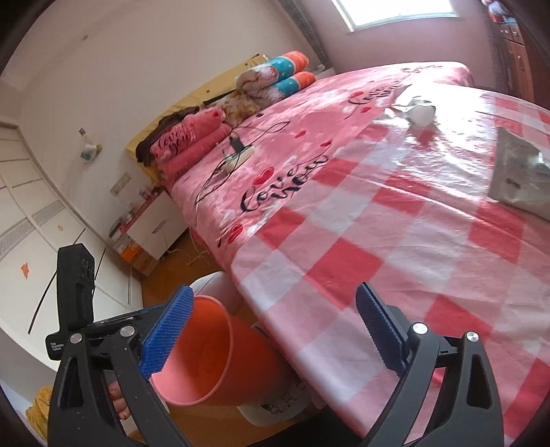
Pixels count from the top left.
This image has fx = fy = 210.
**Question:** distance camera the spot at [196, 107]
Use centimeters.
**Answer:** 155.1

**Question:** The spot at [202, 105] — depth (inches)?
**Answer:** 67.9

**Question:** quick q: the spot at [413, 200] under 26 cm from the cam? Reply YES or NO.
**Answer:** YES.

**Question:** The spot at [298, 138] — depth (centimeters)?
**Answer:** 73.5

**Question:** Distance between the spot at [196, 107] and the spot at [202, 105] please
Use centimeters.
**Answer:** 22.0

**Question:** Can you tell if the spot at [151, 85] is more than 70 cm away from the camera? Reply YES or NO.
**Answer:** YES.

